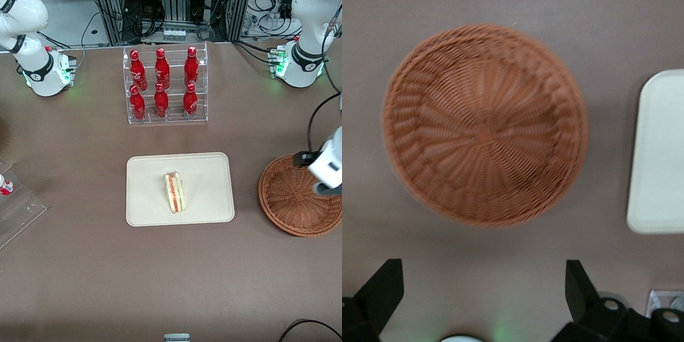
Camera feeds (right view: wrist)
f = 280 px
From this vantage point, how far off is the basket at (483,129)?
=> 17.1 inches.
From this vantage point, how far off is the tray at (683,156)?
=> 17.4 inches.
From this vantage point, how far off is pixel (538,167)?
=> 17.7 inches.
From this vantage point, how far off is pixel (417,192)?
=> 17.1 inches.
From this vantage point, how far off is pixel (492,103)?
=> 16.5 inches.
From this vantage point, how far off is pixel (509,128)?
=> 17.0 inches.
